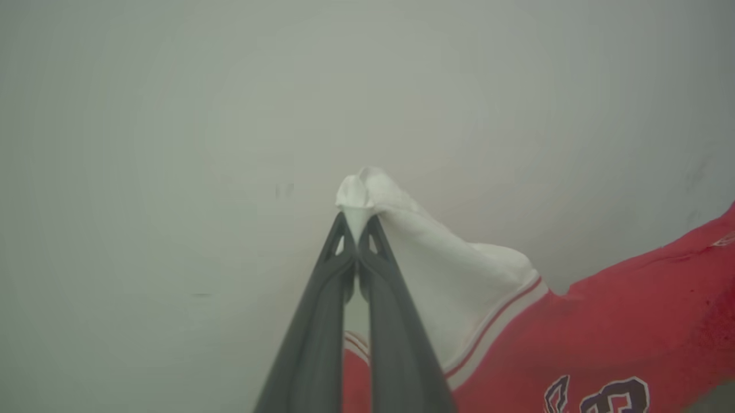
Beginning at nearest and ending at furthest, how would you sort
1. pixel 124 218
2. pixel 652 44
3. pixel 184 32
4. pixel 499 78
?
1. pixel 184 32
2. pixel 124 218
3. pixel 499 78
4. pixel 652 44

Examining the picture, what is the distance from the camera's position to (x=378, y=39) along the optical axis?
0.920 feet

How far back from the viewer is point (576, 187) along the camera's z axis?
1.236 ft

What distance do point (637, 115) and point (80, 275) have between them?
0.703 m

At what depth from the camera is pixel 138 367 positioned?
32.4 cm

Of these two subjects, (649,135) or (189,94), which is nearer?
(189,94)

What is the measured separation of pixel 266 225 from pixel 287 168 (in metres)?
0.067

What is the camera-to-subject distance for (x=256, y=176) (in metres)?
0.291

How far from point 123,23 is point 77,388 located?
426 mm

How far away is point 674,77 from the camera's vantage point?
360mm

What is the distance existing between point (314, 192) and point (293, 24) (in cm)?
16.6

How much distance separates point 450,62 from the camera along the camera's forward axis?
30.0 centimetres

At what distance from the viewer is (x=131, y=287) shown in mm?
296

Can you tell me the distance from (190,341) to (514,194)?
1.437ft

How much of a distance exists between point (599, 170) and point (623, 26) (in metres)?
0.185

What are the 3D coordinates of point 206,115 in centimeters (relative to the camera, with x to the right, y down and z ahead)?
(-15.4, -7.9, 26.6)

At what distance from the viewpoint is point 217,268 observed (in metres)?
0.308

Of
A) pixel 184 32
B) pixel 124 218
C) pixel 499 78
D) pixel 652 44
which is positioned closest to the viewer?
pixel 184 32

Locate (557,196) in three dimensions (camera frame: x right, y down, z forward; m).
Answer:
(0.256, -0.001, 0.373)

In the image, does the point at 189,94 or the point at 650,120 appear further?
the point at 650,120

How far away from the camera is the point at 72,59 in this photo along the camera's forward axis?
23.2 centimetres

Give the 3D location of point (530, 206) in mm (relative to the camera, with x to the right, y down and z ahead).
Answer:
(216, 12, 367)

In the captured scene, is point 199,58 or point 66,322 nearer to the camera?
point 199,58
